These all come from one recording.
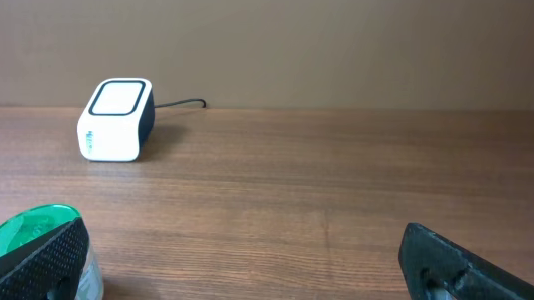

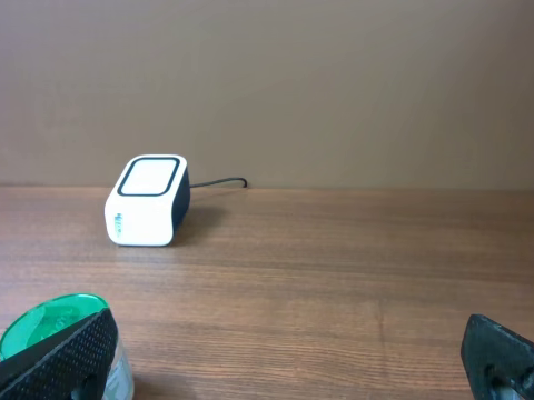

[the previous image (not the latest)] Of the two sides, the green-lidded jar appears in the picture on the left.
